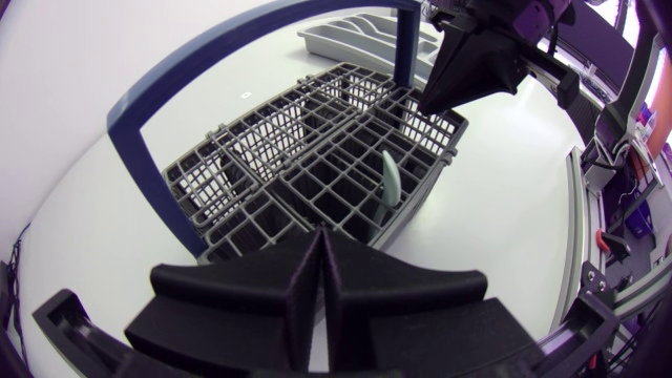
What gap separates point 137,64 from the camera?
1.310ft

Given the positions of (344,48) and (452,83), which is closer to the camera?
(452,83)

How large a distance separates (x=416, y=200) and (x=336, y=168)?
0.053m

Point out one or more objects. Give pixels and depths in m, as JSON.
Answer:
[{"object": "green handle", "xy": [389, 184], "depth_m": 0.131}]

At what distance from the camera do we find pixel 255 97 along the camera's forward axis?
1.368 feet

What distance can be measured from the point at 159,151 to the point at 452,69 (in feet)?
1.408

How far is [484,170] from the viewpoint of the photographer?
294 millimetres

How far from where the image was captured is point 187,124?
1.242 ft

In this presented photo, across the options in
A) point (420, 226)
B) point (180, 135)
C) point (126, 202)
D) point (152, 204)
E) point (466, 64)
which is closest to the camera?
point (152, 204)

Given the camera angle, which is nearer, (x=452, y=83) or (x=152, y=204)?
(x=152, y=204)

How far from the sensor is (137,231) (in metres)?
0.244

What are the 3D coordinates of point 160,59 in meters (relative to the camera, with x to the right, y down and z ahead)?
(-0.422, -0.285, 0.447)

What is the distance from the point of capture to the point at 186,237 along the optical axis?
11.1 centimetres

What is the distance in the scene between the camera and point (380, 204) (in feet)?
0.455

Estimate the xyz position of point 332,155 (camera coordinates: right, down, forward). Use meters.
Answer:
(0.004, -0.010, 0.160)

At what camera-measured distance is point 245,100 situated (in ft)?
1.352

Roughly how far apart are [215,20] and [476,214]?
0.728m
